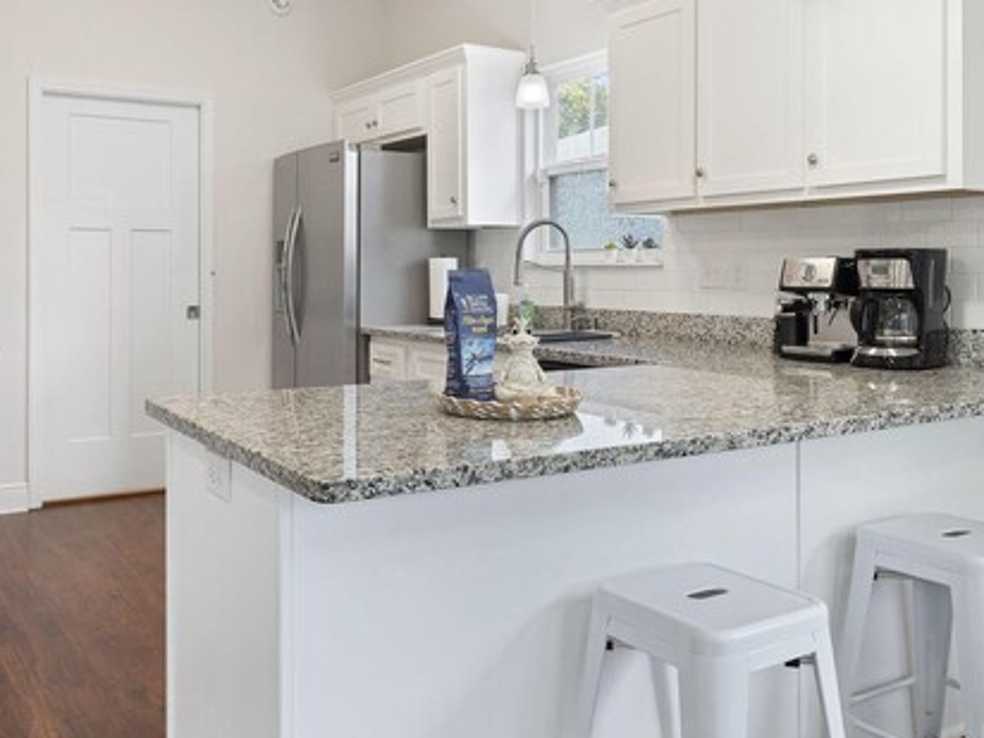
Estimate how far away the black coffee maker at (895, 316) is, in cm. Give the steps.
Edges: (900, 248), (900, 369)
True size ~ 32.4 cm
Apparent size = 369 - 248 = 121 px
Focal length ~ 970 px
Depth = focal length * true size / apparent size = 970 * 32.4 / 121 = 259.7 cm
